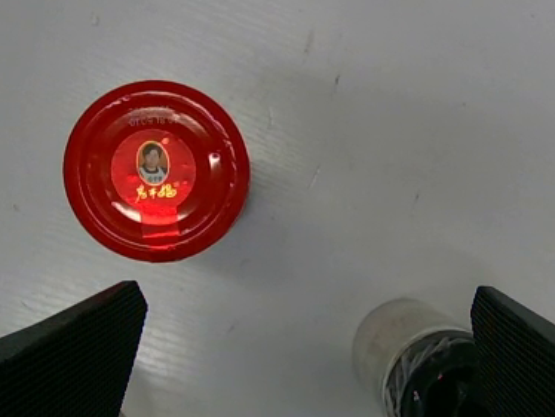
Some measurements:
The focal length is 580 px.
[request] I need the distance between the fingertips and the red-capped jar at [156, 165]. I need it in centimetres.
[reply] The fingertips are 8.9 cm from the red-capped jar at [156, 165].
